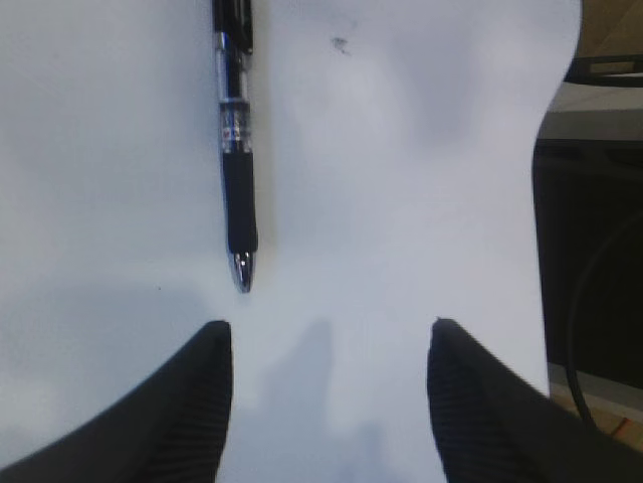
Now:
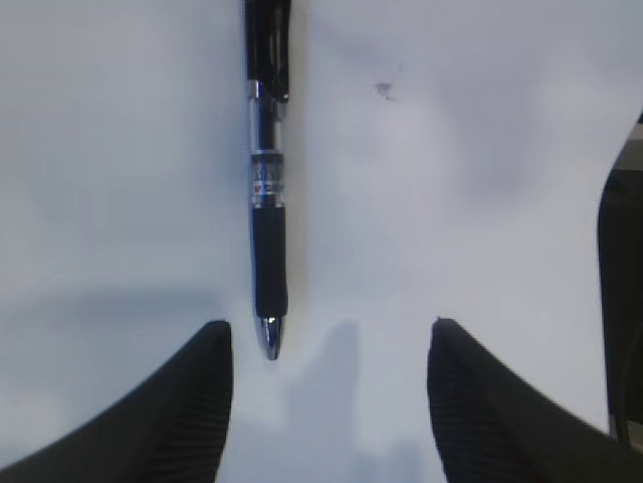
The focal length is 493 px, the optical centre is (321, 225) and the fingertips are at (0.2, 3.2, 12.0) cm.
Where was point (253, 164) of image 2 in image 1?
[222, 112]
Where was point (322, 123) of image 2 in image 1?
[284, 75]
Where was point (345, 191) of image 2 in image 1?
[306, 139]
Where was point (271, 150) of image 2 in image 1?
[238, 98]
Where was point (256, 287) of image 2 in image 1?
[228, 226]
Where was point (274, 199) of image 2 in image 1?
[242, 145]
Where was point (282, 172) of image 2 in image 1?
[249, 120]
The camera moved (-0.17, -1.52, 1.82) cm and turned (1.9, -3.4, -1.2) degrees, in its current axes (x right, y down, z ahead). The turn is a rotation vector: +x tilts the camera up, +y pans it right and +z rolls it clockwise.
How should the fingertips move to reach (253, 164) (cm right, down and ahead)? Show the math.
In image 1: (222, 112)
Lens distortion: small
Corrected for the turn = (222, 112) rotated by (-1.9, 3.4, 1.2) degrees = (255, 128)
Shift in y = 128 - 164 = -36 px
Pixels from centre = 128 - 225 = -97 px
Depth = (focal length · move down - pixels from centre · move ahead) / shift = (493 · (-1.52) - (-97) · 1.82) / (-36) = (-749.36 - (-176.54)) / (-36) = -572.82 / (-36) = 15.9 cm
Right of the camera = (x - centre x) · depth / focal length = (253 - 321) · 15.9 / 493 = -2.2 cm
Down from the camera = (y - centre y) · depth / focal length = (164 - 225) · 15.9 / 493 = -2.0 cm
From the fingertips = (right, down, depth) - fingertips = (-2.2, -2.0, 15.9) - (0.2, 3.2, 12.0) = (-2.4, -5.2, 3.9) cm
If I closed now, would that point be between the fingertips? no
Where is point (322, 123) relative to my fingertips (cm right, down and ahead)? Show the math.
In image 1: (284, 75)
Lens distortion: small
Corrected for the turn = (284, 75) rotated by (-1.9, 3.4, 1.2) degrees = (316, 93)
Shift in y = 93 - 123 = -30 px
Pixels from centre = 93 - 225 = -132 px
Depth = (focal length · move down - pixels from centre · move ahead) / shift = (493 · (-1.52) - (-132) · 1.82) / (-30) = (-749.36 - (-240.24)) / (-30) = -509.12 / (-30) = 17.0 cm
Right of the camera = (x - centre x) · depth / focal length = (322 - 321) · 17.0 / 493 = 0.0 cm
Down from the camera = (y - centre y) · depth / focal length = (123 - 225) · 17.0 / 493 = -3.5 cm
From the fingertips = (right, down, depth) - fingertips = (0.0, -3.5, 17.0) - (0.2, 3.2, 12.0) = (-0.2, -6.7, 5.0) cm
If I closed now, would that point be between the fingertips? no
